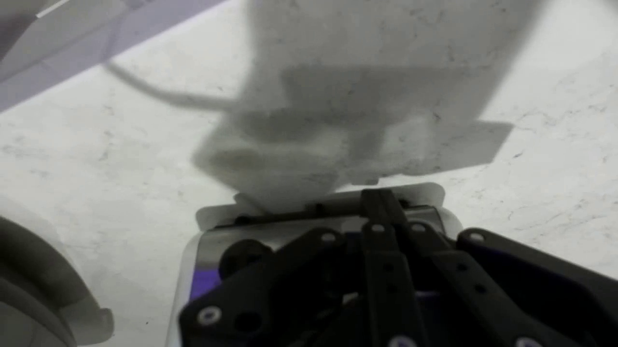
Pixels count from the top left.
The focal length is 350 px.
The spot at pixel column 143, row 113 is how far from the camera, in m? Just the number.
0.154
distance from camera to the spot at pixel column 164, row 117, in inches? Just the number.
6.2
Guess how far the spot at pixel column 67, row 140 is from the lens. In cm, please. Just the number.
16.5
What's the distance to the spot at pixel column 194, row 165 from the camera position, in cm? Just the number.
18.3
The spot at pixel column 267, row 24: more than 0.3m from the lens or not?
no
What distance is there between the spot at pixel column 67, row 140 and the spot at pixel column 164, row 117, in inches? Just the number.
2.0
